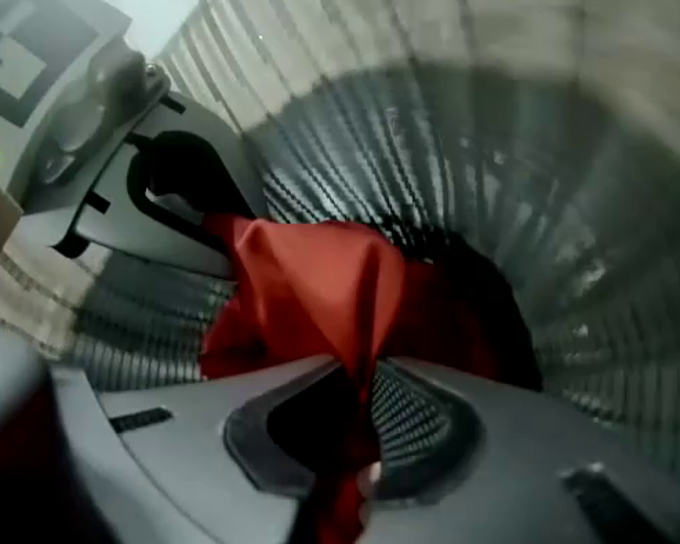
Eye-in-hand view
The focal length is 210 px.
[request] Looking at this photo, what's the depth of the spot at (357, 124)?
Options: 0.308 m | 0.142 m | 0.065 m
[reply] 0.142 m
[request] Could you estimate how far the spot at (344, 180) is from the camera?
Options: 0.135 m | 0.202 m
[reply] 0.202 m
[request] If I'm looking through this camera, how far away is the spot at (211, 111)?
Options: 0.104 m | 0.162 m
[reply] 0.162 m
